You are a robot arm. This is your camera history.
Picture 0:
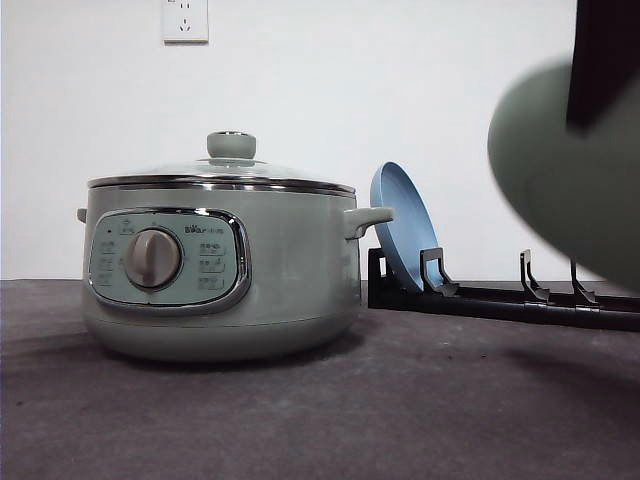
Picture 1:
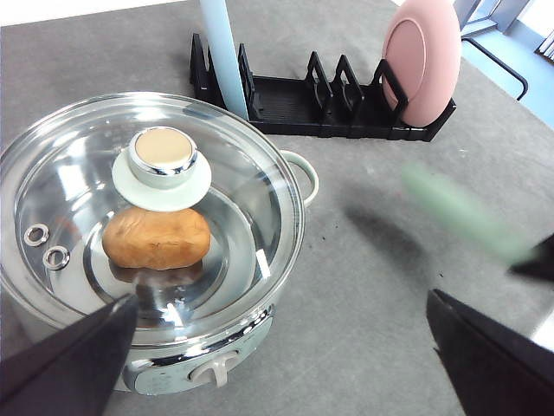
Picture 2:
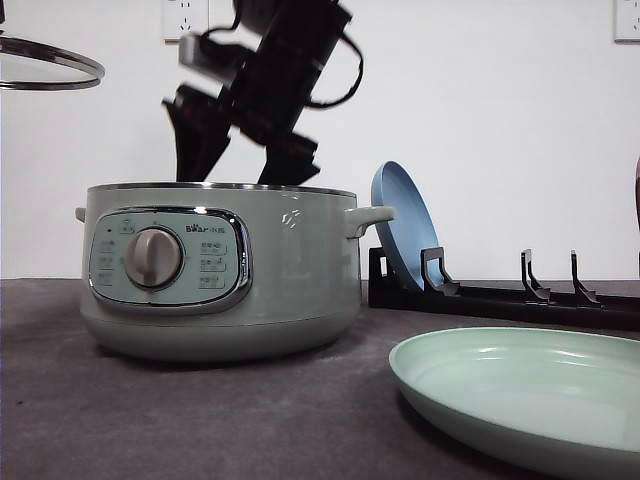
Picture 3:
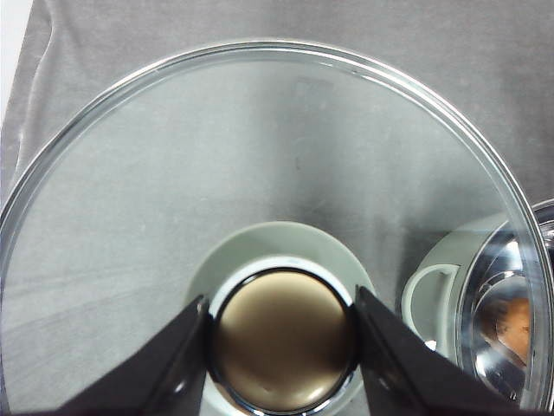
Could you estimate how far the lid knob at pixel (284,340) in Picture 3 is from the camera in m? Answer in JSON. {"value_m": 0.099}
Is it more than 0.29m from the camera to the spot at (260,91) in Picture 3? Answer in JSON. {"value": true}
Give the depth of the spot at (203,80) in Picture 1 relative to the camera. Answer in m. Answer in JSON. {"value_m": 0.524}
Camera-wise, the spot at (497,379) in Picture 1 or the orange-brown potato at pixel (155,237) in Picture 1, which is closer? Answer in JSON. {"value": "spot at (497,379) in Picture 1"}
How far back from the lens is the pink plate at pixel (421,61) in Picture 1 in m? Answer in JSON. {"value_m": 0.561}
